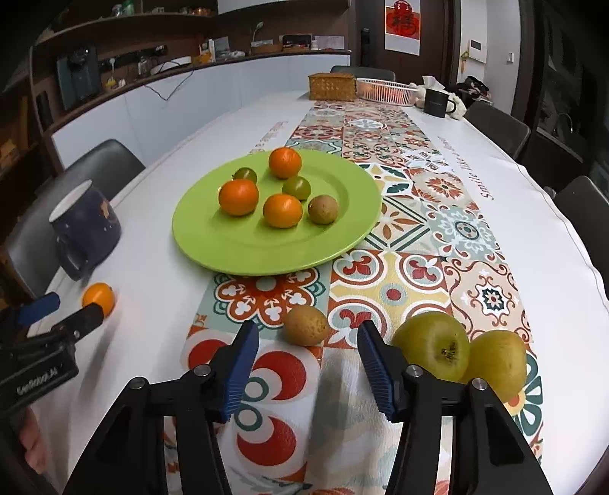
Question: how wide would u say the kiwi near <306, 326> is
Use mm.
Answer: 29 mm

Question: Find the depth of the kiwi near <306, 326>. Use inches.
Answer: 5.3 in

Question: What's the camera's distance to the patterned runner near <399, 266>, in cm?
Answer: 18.8 cm

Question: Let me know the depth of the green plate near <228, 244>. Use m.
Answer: 0.196 m

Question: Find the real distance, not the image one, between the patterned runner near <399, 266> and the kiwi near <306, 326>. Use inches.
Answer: 3.9 in

